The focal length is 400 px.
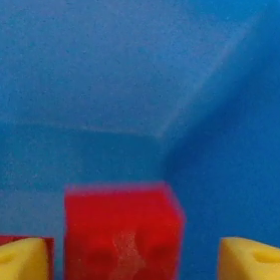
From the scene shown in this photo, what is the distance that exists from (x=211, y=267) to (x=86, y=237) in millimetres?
97

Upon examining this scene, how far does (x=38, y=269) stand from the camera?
0.290 ft

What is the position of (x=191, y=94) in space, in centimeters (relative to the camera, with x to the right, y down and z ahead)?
(2.3, -2.1, 18.1)

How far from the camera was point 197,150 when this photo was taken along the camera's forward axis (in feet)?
0.596

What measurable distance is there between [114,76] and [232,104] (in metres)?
0.050

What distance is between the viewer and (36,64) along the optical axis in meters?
0.153

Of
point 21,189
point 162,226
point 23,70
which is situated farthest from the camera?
point 21,189

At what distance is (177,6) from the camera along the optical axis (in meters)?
0.137

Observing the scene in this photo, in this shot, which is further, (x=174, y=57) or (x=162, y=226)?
(x=174, y=57)

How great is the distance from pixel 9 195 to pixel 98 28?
86 millimetres

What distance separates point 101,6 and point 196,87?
0.063m

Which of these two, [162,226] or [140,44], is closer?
[162,226]

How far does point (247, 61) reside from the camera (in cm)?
14.9

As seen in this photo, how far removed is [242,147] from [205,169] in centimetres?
2.8

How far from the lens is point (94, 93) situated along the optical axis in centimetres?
17.4

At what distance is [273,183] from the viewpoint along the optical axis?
135mm

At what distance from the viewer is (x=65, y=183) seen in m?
0.188

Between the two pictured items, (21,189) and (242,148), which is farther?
(21,189)

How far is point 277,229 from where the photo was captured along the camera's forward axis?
0.431ft

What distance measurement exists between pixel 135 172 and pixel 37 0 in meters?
0.104

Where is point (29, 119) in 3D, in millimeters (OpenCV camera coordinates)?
(-53, -10, 187)

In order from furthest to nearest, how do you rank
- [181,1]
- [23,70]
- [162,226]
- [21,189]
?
[21,189] > [23,70] > [181,1] > [162,226]

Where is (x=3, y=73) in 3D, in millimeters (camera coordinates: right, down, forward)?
(-55, -27, 155)
